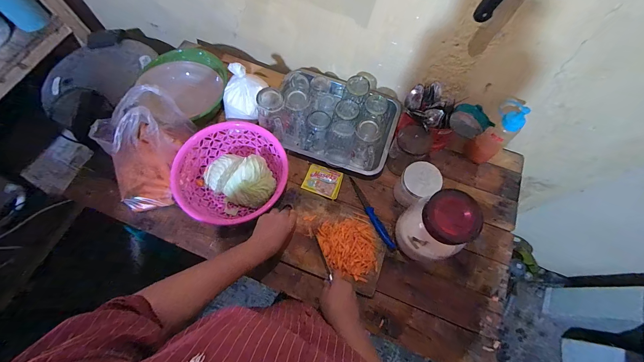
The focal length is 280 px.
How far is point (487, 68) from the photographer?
62.0 cm

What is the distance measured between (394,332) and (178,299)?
447 mm

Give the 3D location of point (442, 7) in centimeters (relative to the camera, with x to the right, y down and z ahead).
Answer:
(23.5, -33.9, 55.2)

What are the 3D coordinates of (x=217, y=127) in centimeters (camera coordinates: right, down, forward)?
(-26.6, -13.5, 71.9)

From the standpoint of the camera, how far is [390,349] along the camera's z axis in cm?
127.9

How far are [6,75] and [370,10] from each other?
1.216m

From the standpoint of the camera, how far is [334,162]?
2.475 ft

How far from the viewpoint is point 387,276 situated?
658 millimetres

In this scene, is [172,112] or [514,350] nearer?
[172,112]

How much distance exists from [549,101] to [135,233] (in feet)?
5.350

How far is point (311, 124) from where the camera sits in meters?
0.732

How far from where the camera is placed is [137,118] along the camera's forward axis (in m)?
0.559

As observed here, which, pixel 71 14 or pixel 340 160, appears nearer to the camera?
pixel 340 160

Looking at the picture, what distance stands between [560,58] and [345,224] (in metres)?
0.548

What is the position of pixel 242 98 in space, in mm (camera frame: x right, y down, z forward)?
(-198, -206, 700)

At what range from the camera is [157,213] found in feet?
2.351

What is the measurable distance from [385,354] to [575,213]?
3.681 ft

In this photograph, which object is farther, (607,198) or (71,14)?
(607,198)

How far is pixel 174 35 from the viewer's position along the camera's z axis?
3.433ft

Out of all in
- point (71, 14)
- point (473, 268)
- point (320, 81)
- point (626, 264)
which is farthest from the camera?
point (626, 264)

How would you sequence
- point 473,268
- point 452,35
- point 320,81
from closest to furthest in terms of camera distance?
point 452,35 < point 473,268 < point 320,81

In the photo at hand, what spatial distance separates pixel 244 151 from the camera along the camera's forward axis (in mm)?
780

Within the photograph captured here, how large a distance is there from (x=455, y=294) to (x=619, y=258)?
1.091 meters
